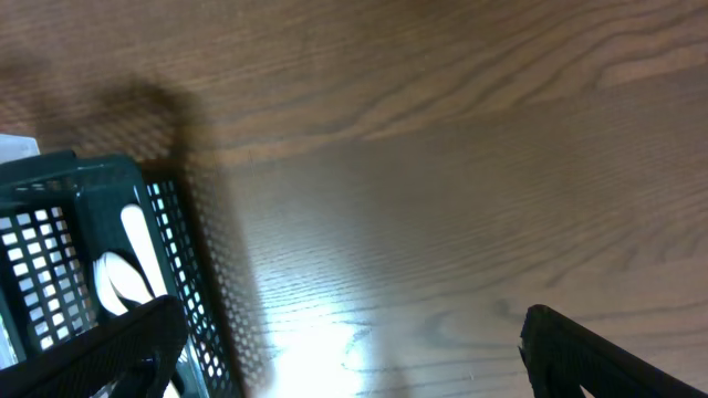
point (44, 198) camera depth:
298 mm
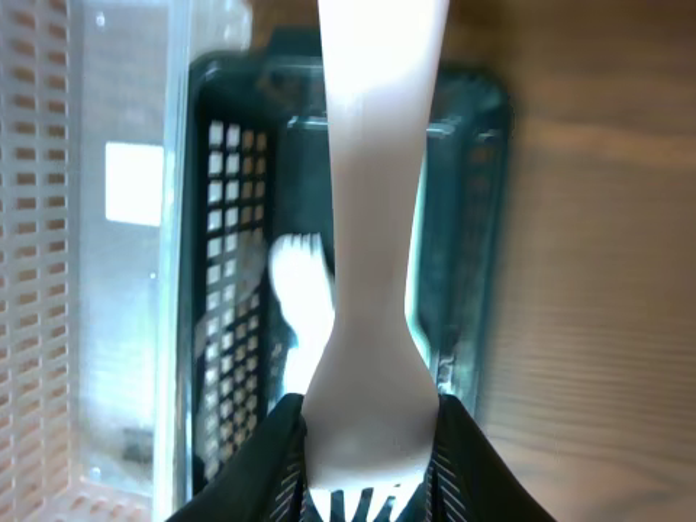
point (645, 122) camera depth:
233 mm
